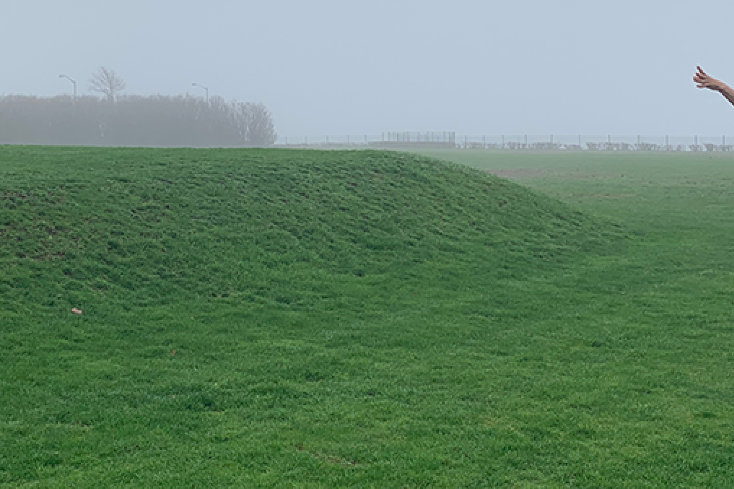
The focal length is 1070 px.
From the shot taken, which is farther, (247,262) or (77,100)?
(77,100)

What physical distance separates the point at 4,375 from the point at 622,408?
5.67 meters

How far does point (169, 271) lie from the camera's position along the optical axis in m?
14.5

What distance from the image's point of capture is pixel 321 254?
1674cm

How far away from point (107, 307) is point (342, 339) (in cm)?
290

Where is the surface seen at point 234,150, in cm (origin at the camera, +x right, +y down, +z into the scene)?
(-306, -215, 2430)

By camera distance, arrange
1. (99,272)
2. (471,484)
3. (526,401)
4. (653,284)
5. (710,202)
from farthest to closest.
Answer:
(710,202) > (653,284) > (99,272) > (526,401) > (471,484)

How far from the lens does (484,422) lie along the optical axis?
9069mm

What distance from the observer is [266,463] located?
7.91 m

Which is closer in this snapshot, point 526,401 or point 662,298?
point 526,401

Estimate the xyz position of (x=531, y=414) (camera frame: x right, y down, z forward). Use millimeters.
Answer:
(1343, 1389, 9299)

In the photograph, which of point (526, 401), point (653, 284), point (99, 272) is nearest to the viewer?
point (526, 401)

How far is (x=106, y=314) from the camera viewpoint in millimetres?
12656

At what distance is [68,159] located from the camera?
65.8ft

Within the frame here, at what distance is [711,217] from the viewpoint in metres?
27.1

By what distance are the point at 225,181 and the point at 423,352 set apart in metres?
8.27

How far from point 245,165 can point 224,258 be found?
225 inches

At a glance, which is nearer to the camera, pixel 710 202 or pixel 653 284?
pixel 653 284

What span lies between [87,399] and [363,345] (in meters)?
3.61

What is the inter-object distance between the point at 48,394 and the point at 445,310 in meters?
6.21

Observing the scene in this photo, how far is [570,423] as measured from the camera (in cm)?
904

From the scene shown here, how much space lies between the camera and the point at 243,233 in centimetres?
1668

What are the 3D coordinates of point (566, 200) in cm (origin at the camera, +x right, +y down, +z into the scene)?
(567, -131, 3152)
